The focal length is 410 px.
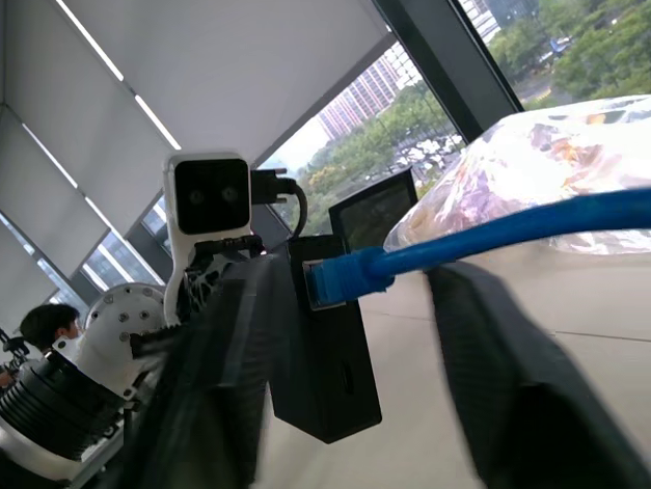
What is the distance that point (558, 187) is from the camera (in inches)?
16.02

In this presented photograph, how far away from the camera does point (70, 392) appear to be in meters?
0.231

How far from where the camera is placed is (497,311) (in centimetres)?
7.2

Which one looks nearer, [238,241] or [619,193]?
[619,193]

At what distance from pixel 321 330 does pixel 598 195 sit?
7.8 centimetres

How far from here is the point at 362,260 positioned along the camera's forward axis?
93 mm

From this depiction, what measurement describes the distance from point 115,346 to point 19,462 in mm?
83

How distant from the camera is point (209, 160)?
21.3cm

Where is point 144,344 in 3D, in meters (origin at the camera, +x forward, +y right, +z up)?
(0.184, -0.082, -0.045)

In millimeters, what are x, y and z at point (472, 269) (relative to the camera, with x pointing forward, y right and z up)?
(89, 32, -5)

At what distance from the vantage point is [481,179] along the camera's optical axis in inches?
19.17

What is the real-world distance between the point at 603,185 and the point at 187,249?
14.13 inches

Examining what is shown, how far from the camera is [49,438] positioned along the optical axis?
230 mm

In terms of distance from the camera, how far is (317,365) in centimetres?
11.8

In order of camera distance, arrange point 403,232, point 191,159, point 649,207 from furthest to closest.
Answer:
point 403,232
point 191,159
point 649,207

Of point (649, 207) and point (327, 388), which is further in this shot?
point (327, 388)

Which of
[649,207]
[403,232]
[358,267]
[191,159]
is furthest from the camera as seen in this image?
[403,232]

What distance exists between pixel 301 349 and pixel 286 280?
0.021 m

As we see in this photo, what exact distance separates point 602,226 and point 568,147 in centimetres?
43.0

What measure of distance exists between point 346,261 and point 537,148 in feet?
1.506

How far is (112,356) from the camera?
236mm

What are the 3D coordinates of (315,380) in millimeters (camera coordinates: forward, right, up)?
(118, -3, -39)
